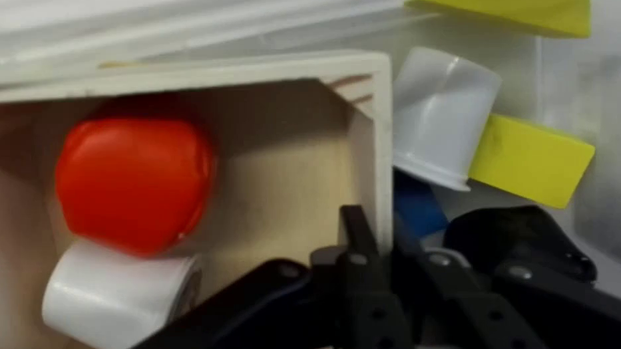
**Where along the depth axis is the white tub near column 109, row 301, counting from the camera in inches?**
6 inches.

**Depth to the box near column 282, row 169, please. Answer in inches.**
8 inches.

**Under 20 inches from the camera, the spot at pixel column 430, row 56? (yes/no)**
Yes.

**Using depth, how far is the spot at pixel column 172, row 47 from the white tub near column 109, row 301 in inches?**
4 inches.

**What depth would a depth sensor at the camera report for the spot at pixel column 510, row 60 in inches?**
9 inches.

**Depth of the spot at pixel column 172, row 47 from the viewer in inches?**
8 inches.

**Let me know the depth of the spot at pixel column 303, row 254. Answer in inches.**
8 inches.

